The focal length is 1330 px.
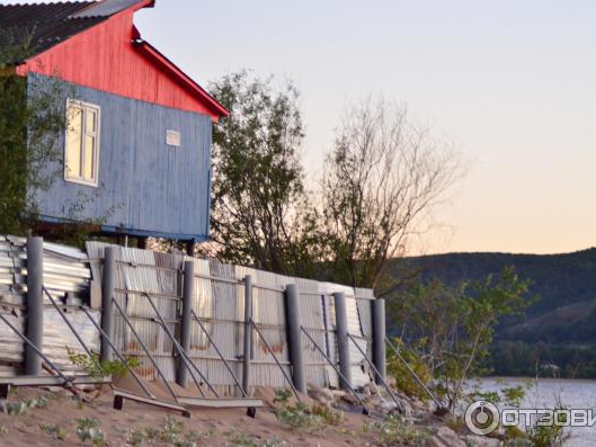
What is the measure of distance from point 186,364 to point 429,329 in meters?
11.3

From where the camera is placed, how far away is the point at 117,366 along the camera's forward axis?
650 inches

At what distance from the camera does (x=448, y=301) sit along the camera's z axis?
28.2 m

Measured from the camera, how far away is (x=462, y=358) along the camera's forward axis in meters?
28.1

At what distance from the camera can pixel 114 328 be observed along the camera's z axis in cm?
1776

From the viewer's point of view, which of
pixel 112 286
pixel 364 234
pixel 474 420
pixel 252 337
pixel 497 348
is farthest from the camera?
pixel 497 348

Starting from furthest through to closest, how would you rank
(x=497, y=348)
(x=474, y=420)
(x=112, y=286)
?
(x=497, y=348), (x=474, y=420), (x=112, y=286)

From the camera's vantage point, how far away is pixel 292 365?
21781mm

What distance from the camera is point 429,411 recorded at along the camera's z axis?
999 inches

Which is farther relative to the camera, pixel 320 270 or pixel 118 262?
pixel 320 270

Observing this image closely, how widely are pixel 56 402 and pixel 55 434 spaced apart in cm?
154

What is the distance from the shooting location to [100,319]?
17.5m

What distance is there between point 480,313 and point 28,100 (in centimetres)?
1028

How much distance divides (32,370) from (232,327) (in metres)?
4.97

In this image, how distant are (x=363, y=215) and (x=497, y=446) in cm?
1644

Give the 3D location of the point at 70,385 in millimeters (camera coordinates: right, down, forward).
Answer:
(-2595, 1850, 15127)

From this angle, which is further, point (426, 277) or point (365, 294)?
point (426, 277)

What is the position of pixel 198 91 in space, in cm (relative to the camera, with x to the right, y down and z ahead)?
(-209, -278, 2800)

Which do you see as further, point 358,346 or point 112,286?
point 358,346

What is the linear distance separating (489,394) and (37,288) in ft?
37.8

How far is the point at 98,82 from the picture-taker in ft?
83.1

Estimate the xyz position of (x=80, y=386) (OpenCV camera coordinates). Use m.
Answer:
(-2.68, 2.01, 16.34)

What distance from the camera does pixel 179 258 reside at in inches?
758
